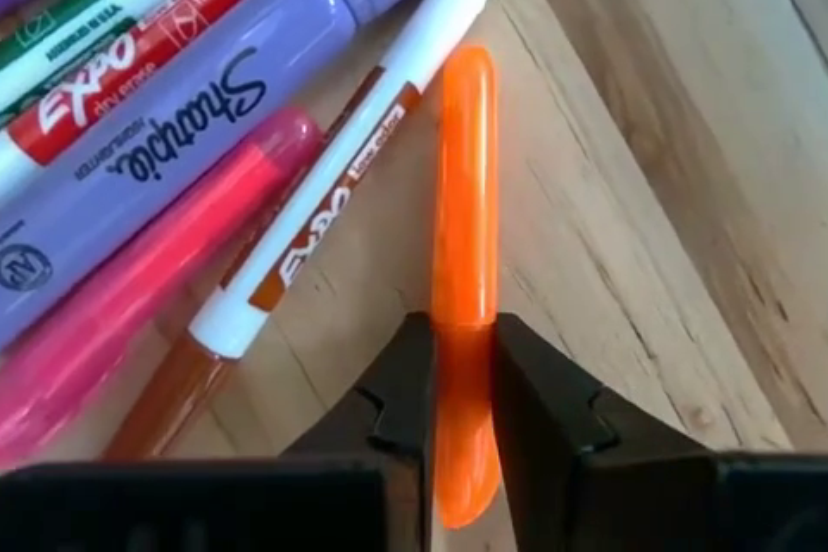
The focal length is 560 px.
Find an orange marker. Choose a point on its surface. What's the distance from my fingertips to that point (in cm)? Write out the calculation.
Where the fingertips would meet: pixel (469, 335), depth ≈ 10.9 cm
Orange marker: pixel (464, 250), depth ≈ 9.9 cm
Forward = object depth - fingertip depth = 9.9 - 10.9 = -1.0 cm
Right of the fingertips ≈ -0.2 cm
Down from the fingertips ≈ -1.7 cm
Straight-line distance = √(forward² + right² + down²) = √((-1.0)² + (-0.2)² + (-1.7)²) = 2.0 cm
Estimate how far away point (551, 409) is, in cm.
6.8
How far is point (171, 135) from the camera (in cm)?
9.1
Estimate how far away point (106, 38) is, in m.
0.10
